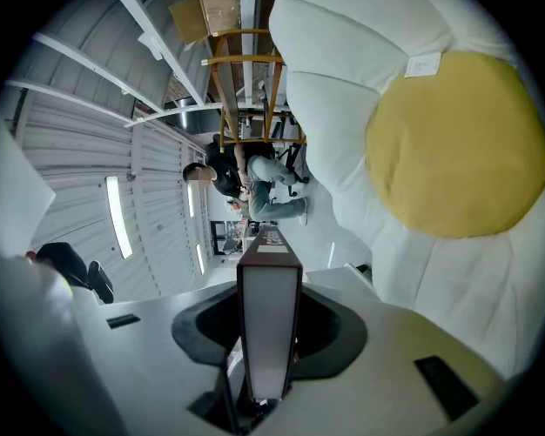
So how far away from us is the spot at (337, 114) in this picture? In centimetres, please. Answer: 27.5cm, roughly.
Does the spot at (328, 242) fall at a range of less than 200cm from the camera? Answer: Yep
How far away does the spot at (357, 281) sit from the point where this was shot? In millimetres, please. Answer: Somewhere near 450mm.
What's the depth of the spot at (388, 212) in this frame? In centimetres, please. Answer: That's 24.1cm.
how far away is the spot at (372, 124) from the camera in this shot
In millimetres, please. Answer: Roughly 238mm.
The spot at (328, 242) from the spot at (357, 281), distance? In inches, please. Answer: Just about 18.1in.
